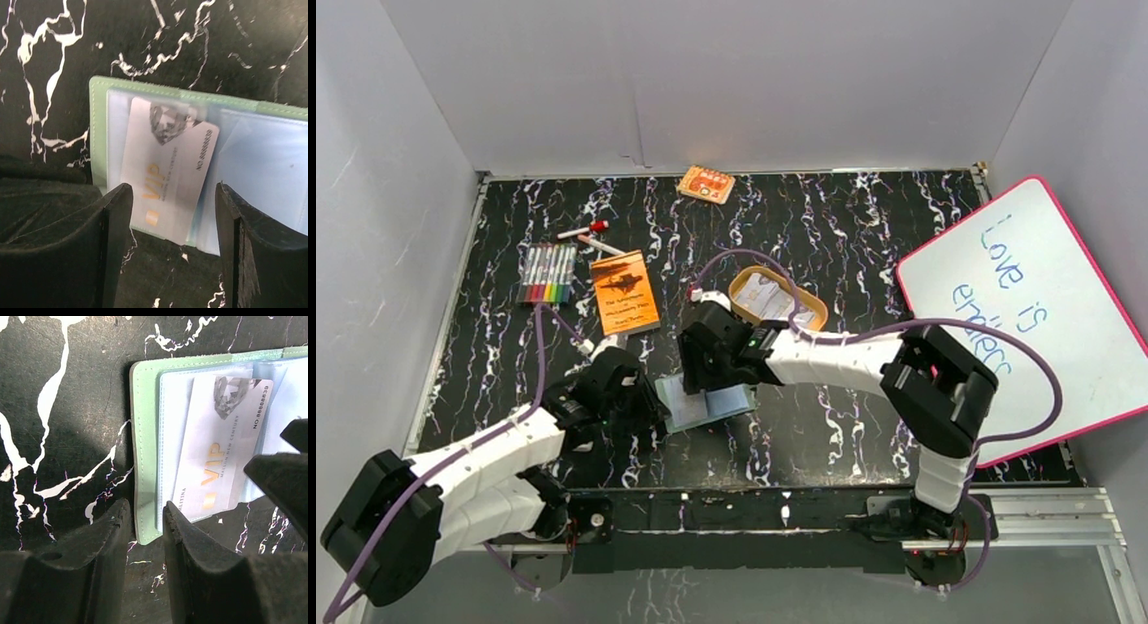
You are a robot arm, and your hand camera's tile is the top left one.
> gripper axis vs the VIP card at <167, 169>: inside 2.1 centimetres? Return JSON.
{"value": true}
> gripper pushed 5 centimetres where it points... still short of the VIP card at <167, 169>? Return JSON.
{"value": false}
